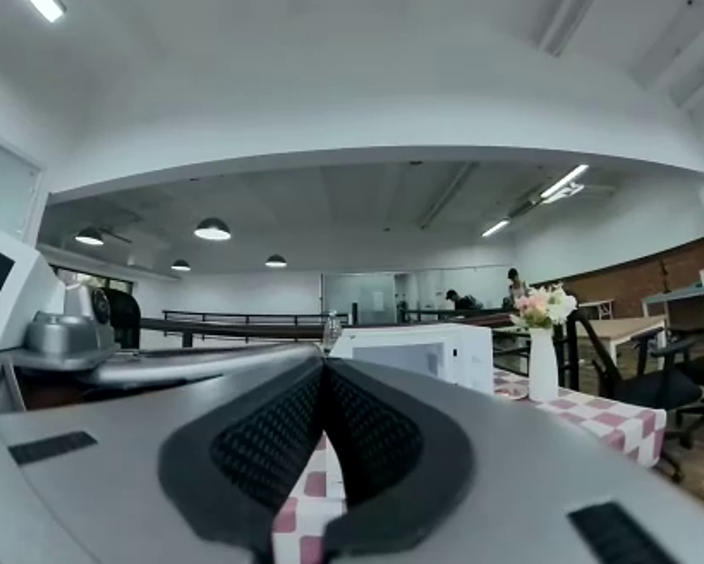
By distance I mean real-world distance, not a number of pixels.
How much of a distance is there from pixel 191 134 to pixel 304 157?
1035mm

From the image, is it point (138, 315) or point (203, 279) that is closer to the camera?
point (138, 315)

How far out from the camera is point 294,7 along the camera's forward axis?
5.080 feet

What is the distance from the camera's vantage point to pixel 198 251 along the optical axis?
5409mm

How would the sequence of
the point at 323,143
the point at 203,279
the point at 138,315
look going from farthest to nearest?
the point at 203,279 > the point at 323,143 > the point at 138,315

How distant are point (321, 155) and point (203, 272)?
4947mm

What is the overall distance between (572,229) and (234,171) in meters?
5.590

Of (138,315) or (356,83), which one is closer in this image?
(138,315)

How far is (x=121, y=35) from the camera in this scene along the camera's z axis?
128.0cm

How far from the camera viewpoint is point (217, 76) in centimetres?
172.4

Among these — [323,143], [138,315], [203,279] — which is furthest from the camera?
[203,279]

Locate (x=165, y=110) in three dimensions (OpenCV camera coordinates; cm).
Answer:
(-172.4, -153.1, 171.6)

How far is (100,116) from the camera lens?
172.4 cm

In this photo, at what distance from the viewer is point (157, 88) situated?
1.724m

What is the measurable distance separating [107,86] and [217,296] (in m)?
4.460

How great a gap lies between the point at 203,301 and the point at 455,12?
21.326 feet

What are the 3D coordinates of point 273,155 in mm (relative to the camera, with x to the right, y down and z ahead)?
(-551, -887, 1640)

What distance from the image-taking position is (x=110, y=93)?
1.712 meters

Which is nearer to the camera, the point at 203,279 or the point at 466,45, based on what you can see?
the point at 466,45

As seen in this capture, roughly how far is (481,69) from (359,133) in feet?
4.448

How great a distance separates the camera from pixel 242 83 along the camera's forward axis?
1718 millimetres

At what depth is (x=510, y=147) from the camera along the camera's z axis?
1611 millimetres

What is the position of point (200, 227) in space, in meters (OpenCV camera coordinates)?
(-2.115, -0.704, 3.201)
